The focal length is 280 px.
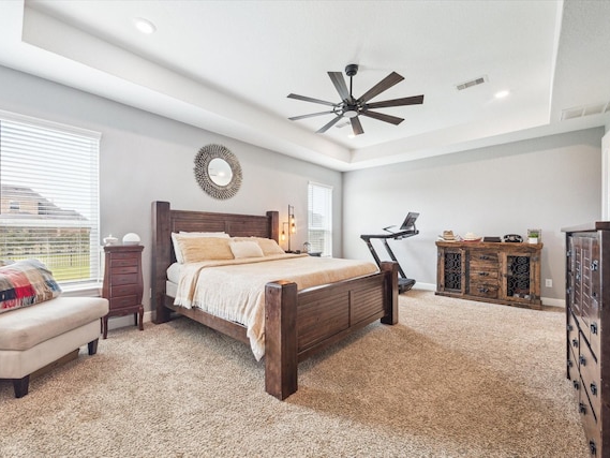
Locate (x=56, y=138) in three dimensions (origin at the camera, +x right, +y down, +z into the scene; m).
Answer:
(-2.68, -0.97, 2.93)

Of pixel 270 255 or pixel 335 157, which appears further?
pixel 335 157

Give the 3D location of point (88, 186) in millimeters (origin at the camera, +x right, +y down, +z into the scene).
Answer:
(-2499, -494, 3147)

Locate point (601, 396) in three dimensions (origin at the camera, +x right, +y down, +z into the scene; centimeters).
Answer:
(123, 69, 121)

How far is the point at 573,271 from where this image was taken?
79.2 inches

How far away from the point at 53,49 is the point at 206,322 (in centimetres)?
280

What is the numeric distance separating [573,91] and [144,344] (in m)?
5.30

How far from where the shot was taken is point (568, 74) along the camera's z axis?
2.81m

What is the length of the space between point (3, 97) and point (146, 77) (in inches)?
50.8

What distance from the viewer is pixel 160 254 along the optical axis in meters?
3.53

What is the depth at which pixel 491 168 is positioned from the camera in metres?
5.06

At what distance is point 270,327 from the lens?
6.57 feet

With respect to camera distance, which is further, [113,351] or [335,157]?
[335,157]

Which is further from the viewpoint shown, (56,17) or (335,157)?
(335,157)

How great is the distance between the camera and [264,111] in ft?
14.0

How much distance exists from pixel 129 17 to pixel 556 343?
5086 millimetres

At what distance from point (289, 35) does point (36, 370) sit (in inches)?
135

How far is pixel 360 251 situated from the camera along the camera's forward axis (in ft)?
22.0

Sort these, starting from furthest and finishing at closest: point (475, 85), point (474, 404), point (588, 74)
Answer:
point (475, 85) > point (588, 74) > point (474, 404)

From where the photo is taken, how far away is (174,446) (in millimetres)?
1477

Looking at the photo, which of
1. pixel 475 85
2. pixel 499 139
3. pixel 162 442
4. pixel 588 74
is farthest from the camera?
pixel 499 139

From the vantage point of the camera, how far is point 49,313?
6.87ft

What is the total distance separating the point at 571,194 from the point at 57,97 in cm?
689
